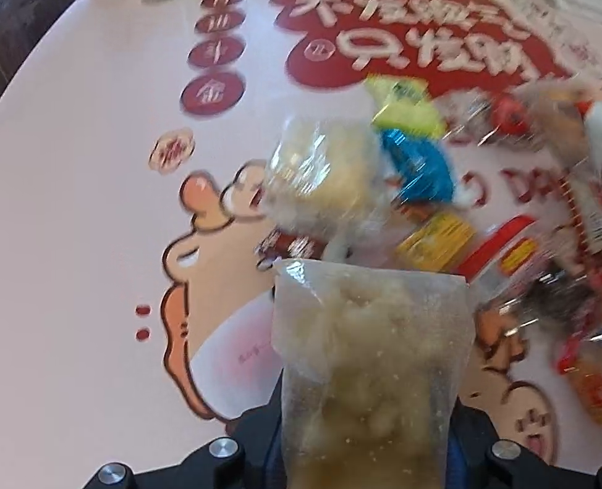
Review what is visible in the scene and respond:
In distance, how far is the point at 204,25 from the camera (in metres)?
0.36

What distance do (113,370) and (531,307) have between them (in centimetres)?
24.1

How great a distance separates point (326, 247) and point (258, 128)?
0.12m

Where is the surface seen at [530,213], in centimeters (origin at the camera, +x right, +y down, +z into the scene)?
(15.8, -2.5, 22.9)

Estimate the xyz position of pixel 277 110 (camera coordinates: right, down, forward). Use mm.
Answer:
(-20, -103, 280)

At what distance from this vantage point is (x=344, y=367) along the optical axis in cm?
9.2

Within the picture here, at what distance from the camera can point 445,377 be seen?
9.0cm

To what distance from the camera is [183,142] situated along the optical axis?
0.881 feet

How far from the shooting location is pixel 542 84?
0.25 meters

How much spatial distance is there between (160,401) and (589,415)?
0.25m

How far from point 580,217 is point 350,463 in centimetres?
24.4

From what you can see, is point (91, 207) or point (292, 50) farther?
point (292, 50)

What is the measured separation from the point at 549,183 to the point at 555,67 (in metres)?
0.20

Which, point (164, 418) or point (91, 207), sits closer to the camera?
point (164, 418)

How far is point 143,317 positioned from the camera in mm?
206

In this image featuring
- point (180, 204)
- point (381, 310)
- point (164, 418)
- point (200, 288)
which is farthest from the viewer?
point (180, 204)

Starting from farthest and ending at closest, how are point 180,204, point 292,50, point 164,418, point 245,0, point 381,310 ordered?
point 245,0 → point 292,50 → point 180,204 → point 164,418 → point 381,310

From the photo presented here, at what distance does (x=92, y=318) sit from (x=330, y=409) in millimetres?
181

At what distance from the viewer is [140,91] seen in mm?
307

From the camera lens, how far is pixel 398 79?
0.27 m

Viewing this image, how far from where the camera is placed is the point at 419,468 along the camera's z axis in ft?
0.28

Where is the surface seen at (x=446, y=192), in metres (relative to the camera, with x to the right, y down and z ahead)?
(0.084, -0.031, 0.209)
